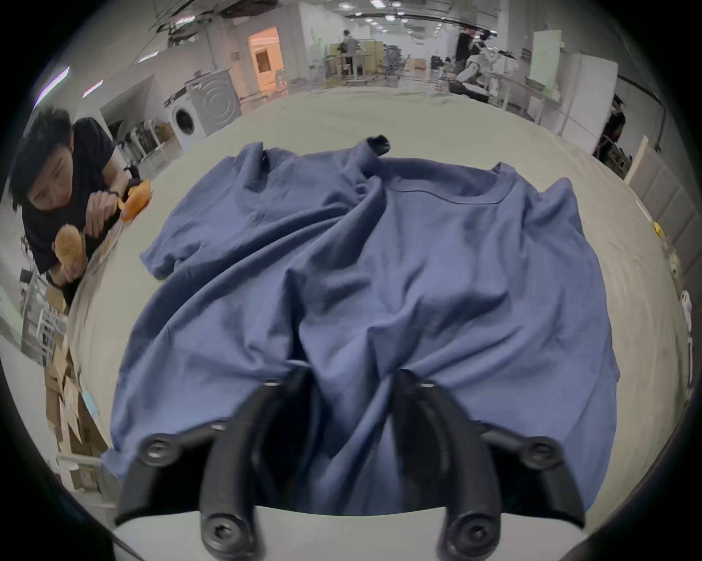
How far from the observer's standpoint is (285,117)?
1.567 feet

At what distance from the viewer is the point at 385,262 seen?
19.1cm

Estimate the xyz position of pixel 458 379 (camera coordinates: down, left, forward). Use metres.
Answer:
(0.077, -0.084, 0.138)

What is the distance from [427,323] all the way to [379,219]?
12.3cm

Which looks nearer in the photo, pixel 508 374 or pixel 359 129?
pixel 508 374

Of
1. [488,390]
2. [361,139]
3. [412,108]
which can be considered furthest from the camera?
[412,108]

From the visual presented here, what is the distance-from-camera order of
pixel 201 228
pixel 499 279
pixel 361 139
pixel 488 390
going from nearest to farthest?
pixel 488 390 → pixel 499 279 → pixel 201 228 → pixel 361 139

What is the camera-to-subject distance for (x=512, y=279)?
173 millimetres

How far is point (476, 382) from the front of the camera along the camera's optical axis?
136 millimetres

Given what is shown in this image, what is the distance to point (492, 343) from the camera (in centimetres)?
14.6

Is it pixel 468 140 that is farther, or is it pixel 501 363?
pixel 468 140

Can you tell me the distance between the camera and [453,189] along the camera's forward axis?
0.241m

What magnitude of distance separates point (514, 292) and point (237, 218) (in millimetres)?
341

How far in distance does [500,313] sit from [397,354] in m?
0.107

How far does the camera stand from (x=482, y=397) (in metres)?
0.130

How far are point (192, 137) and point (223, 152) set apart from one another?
2040mm

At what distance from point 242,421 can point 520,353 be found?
20.7cm

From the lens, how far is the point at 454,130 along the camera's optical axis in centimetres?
34.9

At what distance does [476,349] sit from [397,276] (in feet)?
0.306

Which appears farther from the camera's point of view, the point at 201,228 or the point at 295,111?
the point at 295,111

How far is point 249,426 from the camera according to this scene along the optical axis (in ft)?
0.231

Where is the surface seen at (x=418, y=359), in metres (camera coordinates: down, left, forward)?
(0.063, -0.054, 0.154)

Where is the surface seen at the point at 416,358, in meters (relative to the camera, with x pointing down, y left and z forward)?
(0.062, -0.052, 0.154)
